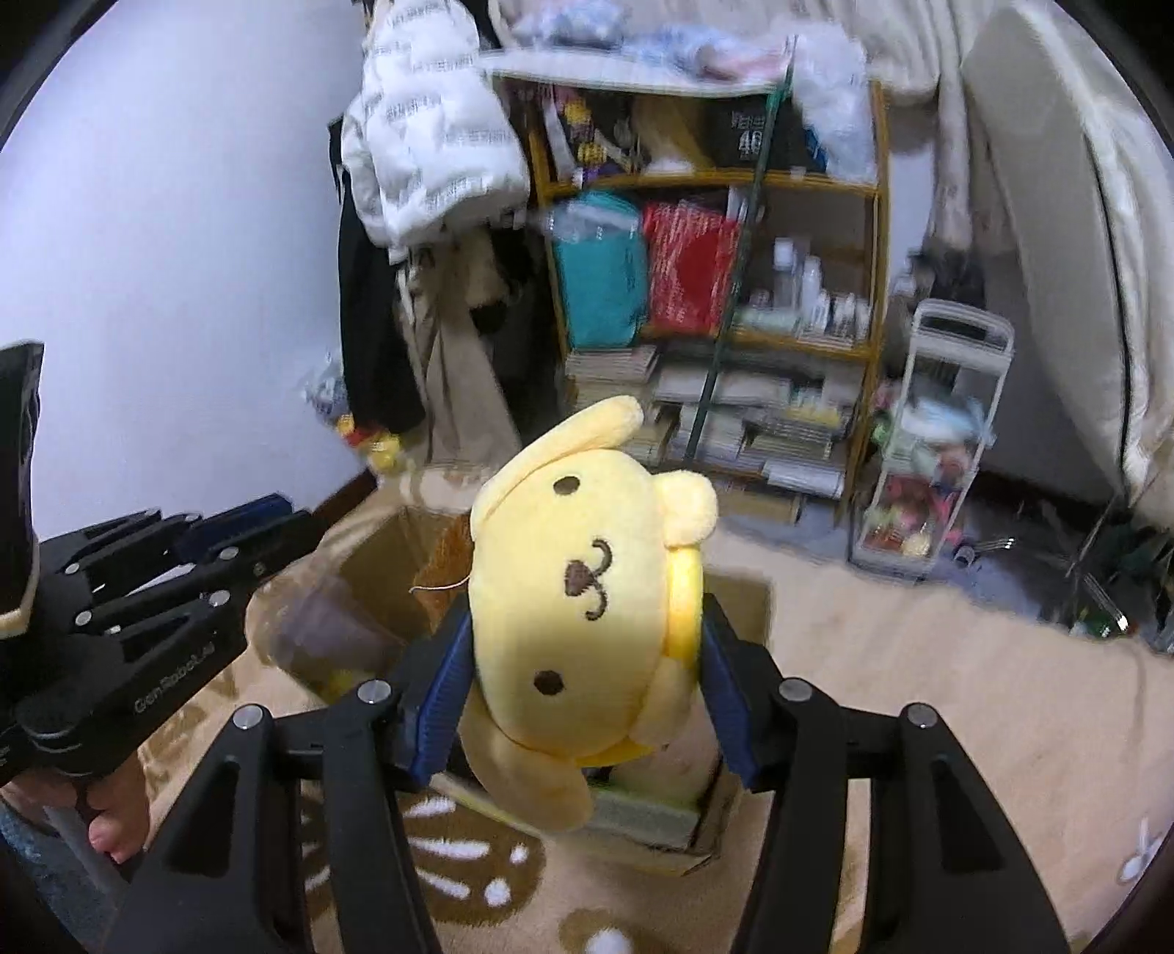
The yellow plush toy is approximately 55 mm in width.
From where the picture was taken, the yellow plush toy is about 99 mm away.
